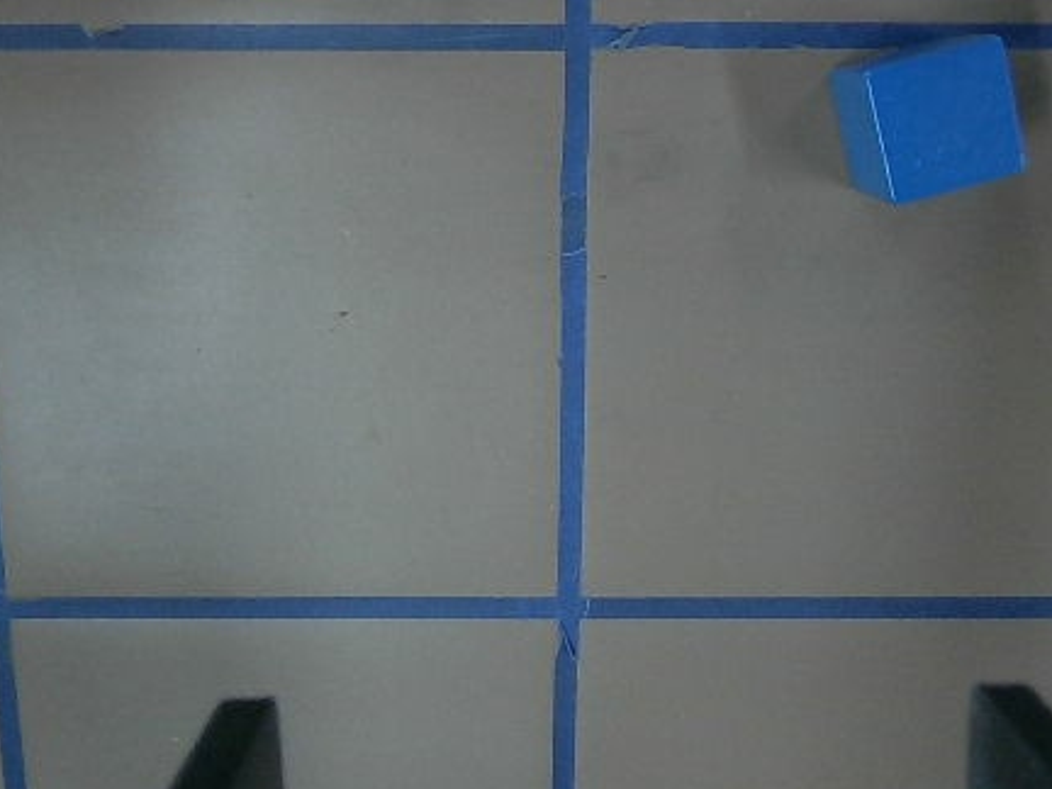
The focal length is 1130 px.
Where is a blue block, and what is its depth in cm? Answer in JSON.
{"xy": [931, 125], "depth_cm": 39.5}
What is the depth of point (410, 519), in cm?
48.1
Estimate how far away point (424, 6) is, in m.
0.44
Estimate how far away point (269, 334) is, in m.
0.46
